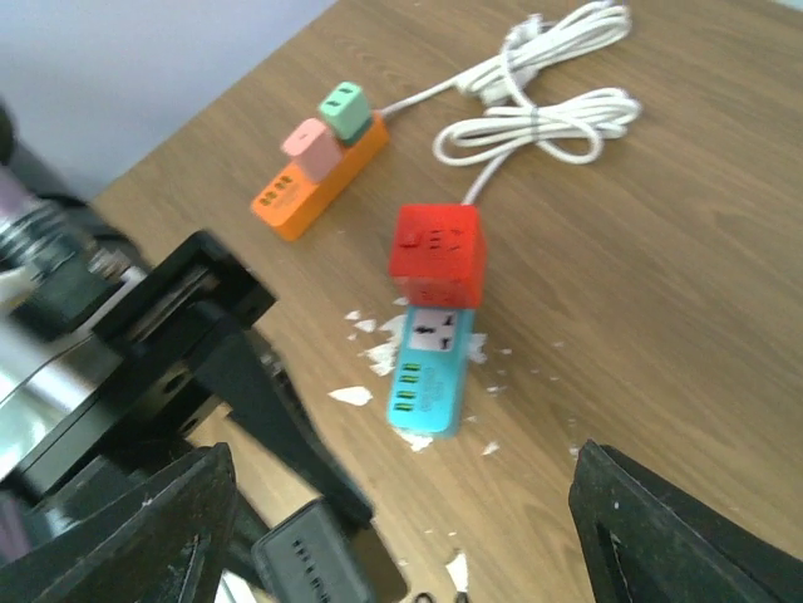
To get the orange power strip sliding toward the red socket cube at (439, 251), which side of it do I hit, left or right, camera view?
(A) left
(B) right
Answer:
(A)
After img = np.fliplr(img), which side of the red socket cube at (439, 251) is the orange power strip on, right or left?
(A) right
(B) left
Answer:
(A)
